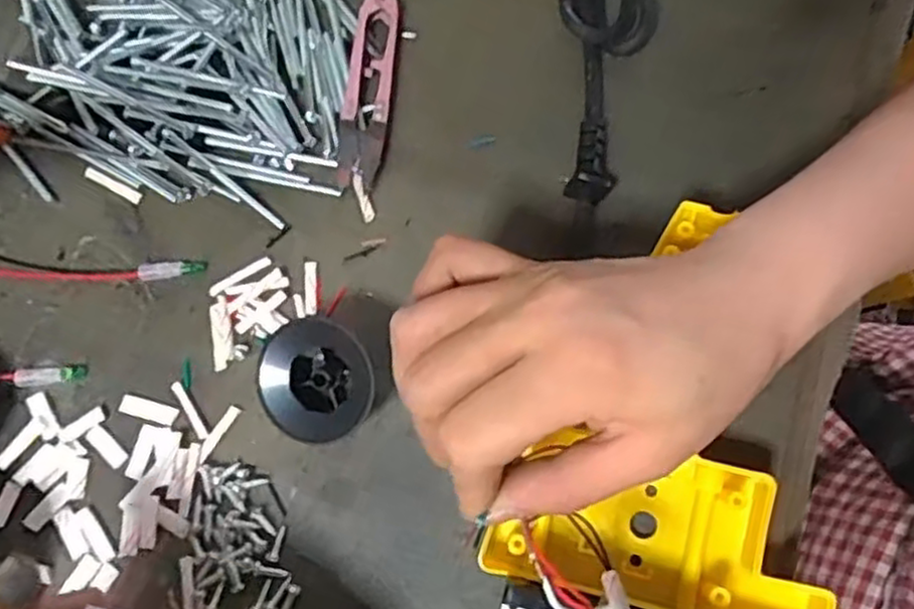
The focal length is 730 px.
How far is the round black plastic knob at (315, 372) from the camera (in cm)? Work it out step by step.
Edges: (315, 315), (315, 445)
True span: about 5.2 cm
Span in the image = 445 - 315 = 130 px
Depth = focal length * true span / span in the image = 730 * 5.2 / 130 = 29.2 cm
